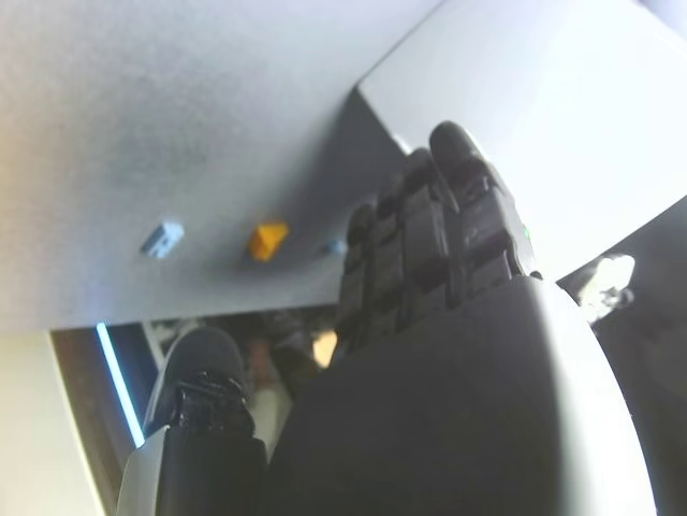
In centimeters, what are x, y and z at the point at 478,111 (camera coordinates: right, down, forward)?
(6.5, -9.5, 20.6)

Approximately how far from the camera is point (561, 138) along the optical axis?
0.609ft

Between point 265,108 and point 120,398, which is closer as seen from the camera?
point 265,108

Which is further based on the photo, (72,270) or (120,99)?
(72,270)

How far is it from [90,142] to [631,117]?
27.9cm

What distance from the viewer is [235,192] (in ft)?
0.932

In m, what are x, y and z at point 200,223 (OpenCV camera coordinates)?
(-0.140, -0.043, 0.295)

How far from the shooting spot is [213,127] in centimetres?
21.8

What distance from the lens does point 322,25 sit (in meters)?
0.196

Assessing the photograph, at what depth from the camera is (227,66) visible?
0.619 ft

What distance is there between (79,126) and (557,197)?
0.247 m

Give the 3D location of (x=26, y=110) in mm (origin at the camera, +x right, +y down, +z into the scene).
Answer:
(-156, -75, 157)

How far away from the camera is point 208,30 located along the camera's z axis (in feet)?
0.553

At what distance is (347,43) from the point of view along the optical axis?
0.703 ft

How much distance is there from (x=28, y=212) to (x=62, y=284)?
0.306 feet

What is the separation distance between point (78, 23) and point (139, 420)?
1.872 ft

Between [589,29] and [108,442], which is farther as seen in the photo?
[108,442]

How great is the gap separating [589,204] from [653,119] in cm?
4.9

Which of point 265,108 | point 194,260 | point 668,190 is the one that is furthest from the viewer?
point 194,260

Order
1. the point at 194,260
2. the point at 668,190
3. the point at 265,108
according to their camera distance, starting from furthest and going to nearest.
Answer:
the point at 194,260
the point at 265,108
the point at 668,190

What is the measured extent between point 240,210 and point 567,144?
0.248 m

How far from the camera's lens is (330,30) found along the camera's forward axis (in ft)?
0.659

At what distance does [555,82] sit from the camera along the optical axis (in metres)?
0.189
